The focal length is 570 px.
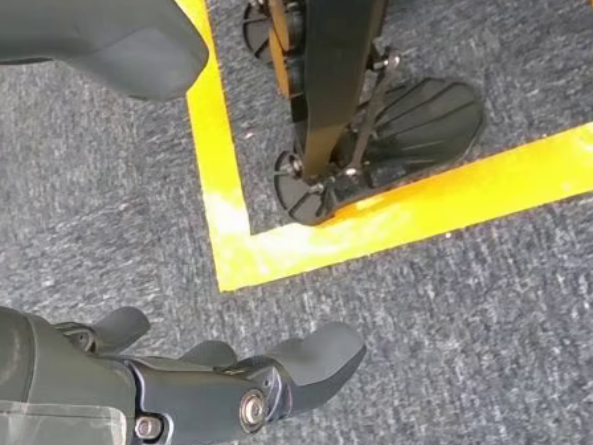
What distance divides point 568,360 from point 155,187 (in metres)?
0.544

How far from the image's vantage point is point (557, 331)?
22.11 inches

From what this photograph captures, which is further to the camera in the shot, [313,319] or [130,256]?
[130,256]

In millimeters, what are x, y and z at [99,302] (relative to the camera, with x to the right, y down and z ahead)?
(-300, 123, 839)

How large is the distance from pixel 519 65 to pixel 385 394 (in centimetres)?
36.1

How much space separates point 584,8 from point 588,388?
1.153 feet

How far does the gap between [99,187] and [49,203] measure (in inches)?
4.86

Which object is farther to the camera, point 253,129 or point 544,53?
point 253,129

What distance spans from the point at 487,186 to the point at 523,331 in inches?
5.64

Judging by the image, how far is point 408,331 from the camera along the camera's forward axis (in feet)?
2.044

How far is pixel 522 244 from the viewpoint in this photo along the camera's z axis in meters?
0.583

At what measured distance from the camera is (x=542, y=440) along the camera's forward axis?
1.828ft

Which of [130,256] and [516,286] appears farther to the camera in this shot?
[130,256]

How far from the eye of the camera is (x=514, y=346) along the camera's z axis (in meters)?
0.576

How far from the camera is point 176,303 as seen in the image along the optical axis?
30.29 inches

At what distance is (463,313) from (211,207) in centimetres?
34.0

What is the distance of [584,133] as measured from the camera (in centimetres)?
57.1

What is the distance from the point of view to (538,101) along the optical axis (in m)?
0.591

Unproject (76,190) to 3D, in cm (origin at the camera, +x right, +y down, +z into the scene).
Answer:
(-36.2, -5.3, 89.3)

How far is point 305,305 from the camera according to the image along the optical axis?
2.234ft

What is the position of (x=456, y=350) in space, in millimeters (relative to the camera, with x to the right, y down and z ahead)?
(154, 126, 599)
